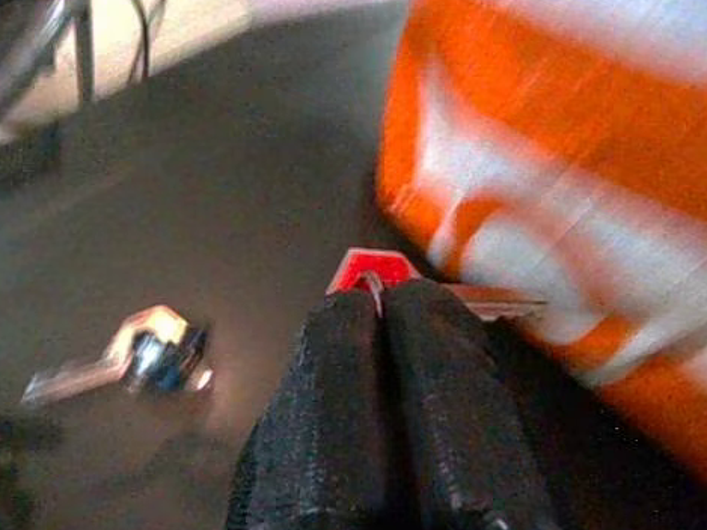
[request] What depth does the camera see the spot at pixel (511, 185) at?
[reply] 0.141 m.
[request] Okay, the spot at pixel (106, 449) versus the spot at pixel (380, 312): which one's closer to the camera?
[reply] The spot at pixel (380, 312) sits closer.
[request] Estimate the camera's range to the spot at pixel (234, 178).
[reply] I'd say 0.175 m.
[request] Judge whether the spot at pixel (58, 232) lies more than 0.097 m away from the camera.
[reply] yes
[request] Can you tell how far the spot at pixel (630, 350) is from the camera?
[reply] Roughly 0.136 m from the viewpoint.
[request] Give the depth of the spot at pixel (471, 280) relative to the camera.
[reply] I'd estimate 0.165 m.
